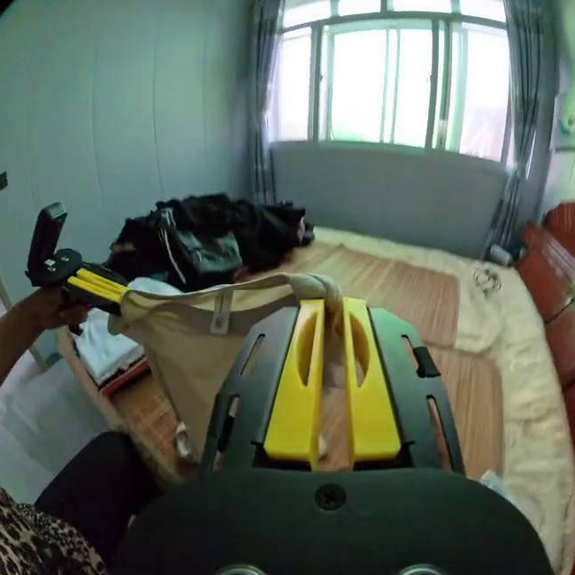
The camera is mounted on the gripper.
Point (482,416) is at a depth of 0.46 m.
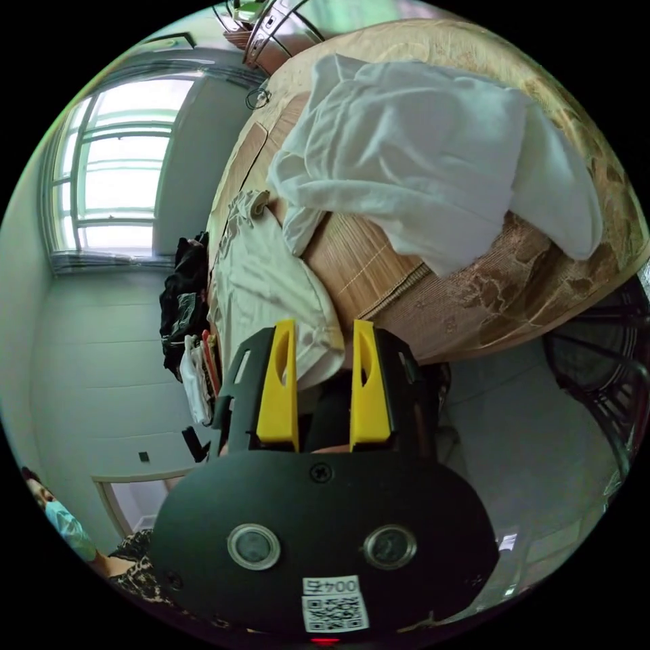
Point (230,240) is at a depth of 0.59 m.
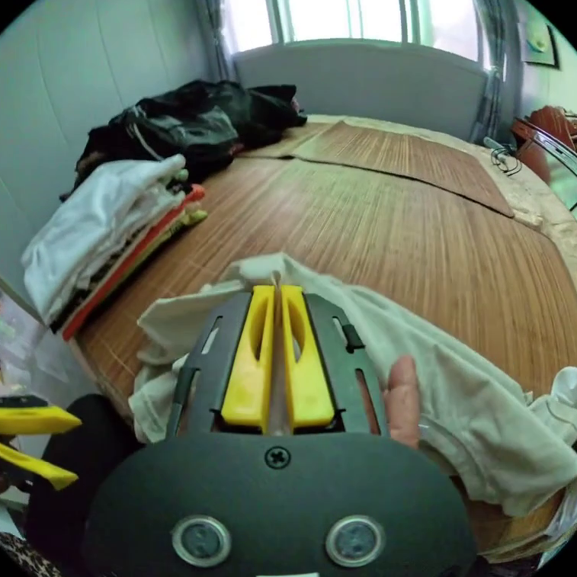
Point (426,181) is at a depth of 0.48 m.
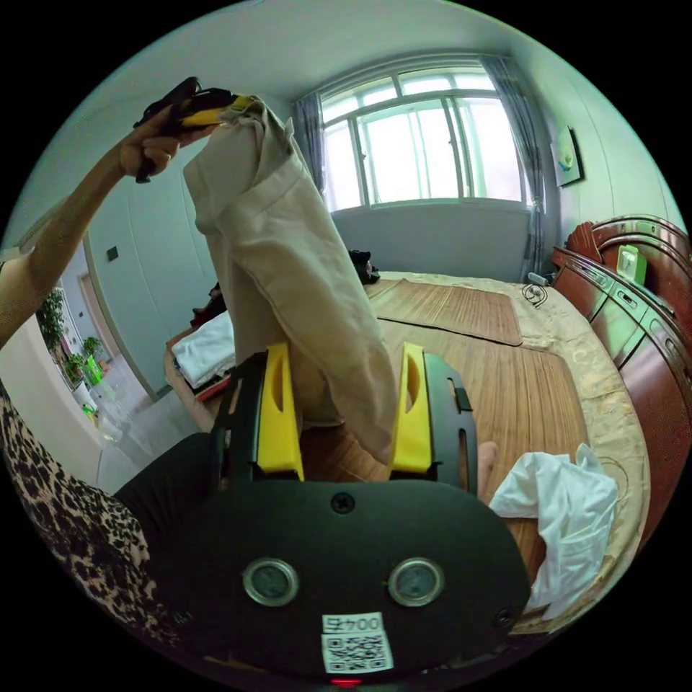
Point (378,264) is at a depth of 2.27 m.
